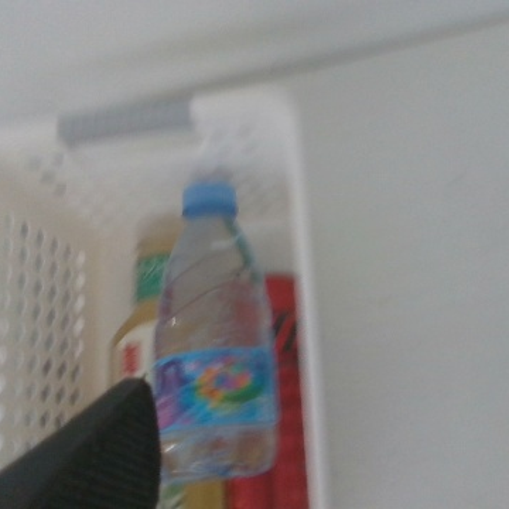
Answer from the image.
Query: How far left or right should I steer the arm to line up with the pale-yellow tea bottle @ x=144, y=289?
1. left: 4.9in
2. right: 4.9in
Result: 1. left: 4.9in
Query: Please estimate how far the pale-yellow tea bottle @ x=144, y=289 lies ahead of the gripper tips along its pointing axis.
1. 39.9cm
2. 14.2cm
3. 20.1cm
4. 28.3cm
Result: 4. 28.3cm
